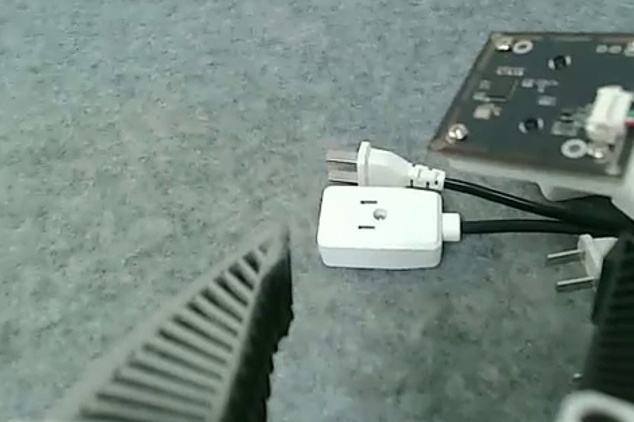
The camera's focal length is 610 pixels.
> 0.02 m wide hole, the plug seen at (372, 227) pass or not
no
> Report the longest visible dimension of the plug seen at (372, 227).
about 0.056 m
